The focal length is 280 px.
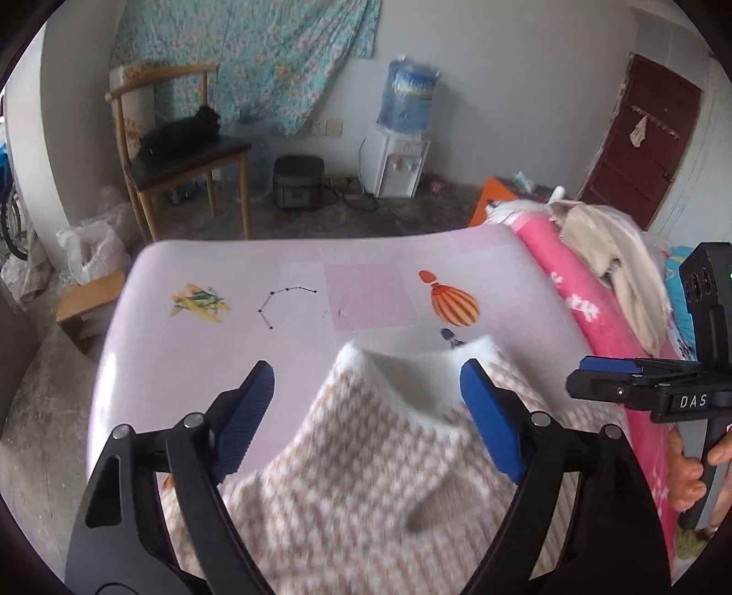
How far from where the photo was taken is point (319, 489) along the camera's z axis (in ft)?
0.514

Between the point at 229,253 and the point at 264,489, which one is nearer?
the point at 264,489

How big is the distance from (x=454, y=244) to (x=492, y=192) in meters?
0.649

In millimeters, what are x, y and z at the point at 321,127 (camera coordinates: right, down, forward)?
(-250, -883, 1319)

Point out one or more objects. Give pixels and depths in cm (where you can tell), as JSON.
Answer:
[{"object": "fuzzy tan-and-white checked sweater", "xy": [366, 481], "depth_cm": 17.1}, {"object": "small stool", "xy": [87, 302]}, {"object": "dark door", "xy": [641, 147]}, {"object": "water dispenser", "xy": [398, 156]}, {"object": "pale pink bed", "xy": [206, 348], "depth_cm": 23.9}, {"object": "wooden chair", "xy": [183, 151], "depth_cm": 69.2}]

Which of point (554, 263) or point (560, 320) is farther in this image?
point (554, 263)

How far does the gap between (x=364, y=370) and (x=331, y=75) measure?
4.743ft

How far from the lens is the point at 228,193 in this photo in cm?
125.4

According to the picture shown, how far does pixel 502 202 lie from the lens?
20.98 inches

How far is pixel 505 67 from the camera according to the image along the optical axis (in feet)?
3.865

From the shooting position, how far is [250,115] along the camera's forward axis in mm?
1110

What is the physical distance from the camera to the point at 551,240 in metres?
0.419

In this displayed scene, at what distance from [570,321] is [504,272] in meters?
0.123

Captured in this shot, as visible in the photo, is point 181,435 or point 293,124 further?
point 293,124

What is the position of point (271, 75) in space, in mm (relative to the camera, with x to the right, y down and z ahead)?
(-469, -1054, 1013)

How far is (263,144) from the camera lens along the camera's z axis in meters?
1.195

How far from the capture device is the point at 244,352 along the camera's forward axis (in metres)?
0.249

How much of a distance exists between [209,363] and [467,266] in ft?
1.123
